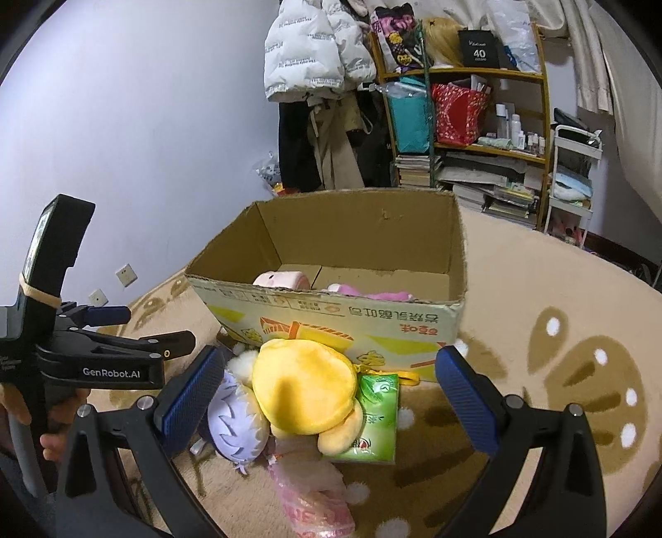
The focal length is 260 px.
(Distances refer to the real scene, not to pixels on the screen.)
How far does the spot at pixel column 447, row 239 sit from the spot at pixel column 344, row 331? 15.7 cm.
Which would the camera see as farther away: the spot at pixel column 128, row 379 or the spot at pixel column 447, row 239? The spot at pixel column 447, row 239.
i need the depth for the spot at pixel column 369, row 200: 26.0 cm.
